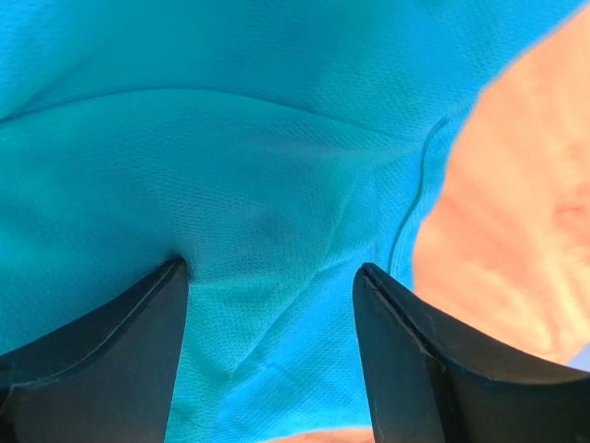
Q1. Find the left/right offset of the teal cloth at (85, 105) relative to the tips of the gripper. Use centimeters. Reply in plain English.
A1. 4.5 centimeters to the left, approximately.

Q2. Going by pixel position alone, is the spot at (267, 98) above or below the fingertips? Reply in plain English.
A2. The spot at (267, 98) appears above the fingertips in the picture.

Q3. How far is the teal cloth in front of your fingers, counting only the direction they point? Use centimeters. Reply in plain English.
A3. Close to 1.7 centimeters.

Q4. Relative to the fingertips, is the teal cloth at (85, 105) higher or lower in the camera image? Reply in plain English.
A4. The teal cloth at (85, 105) is higher in the camera image.

